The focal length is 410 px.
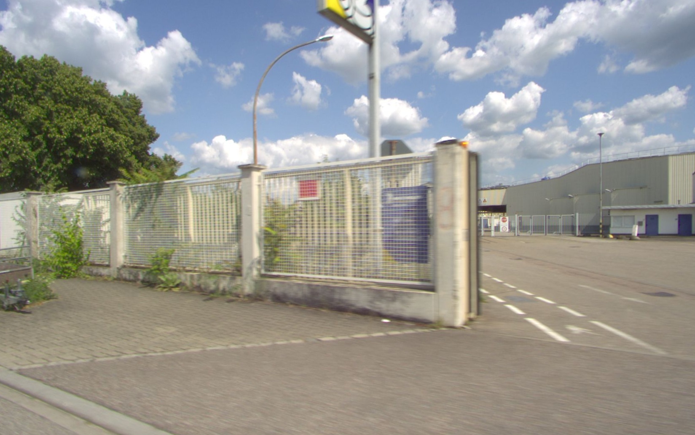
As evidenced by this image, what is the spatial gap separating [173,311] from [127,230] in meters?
4.47

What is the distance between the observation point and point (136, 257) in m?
10.1

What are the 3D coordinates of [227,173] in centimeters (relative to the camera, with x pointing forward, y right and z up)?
(835, -242, 85)

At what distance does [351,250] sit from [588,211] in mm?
70896

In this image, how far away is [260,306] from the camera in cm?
709

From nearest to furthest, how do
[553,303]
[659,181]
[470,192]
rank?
1. [470,192]
2. [553,303]
3. [659,181]

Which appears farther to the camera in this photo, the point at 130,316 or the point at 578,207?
the point at 578,207

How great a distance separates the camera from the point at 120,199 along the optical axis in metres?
10.2

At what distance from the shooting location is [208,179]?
8.79m

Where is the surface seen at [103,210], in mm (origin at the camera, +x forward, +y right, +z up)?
(10867, -6480, 169)

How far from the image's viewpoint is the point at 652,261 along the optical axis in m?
16.6

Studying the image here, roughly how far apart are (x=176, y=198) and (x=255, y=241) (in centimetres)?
290

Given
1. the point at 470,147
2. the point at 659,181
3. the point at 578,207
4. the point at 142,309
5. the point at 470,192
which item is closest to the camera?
the point at 470,192

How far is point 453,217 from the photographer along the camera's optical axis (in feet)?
19.0

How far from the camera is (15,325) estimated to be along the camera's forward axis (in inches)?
245

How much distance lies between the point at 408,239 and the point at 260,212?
2932mm

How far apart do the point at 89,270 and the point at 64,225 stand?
1256 millimetres

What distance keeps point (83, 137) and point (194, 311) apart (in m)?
22.3

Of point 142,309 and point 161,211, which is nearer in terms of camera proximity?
point 142,309

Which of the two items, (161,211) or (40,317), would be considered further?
(161,211)

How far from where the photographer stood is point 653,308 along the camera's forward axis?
7.57 metres

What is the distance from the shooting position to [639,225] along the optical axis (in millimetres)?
42660

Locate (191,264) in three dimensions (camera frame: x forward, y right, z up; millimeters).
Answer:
(9358, -3581, -1039)
